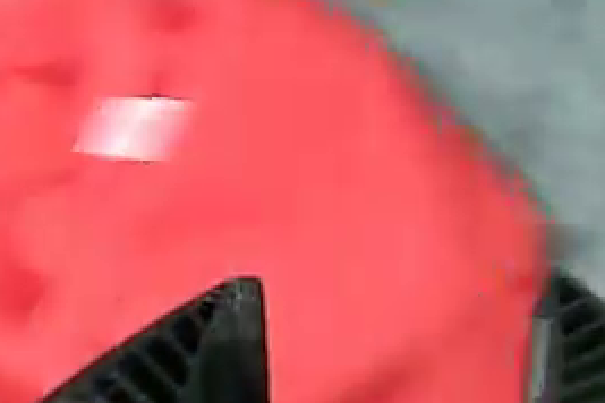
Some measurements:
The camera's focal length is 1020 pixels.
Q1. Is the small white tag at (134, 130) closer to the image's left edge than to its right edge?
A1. yes

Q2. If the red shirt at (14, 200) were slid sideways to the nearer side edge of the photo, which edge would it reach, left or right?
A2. left

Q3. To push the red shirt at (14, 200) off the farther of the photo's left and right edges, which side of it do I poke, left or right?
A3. left

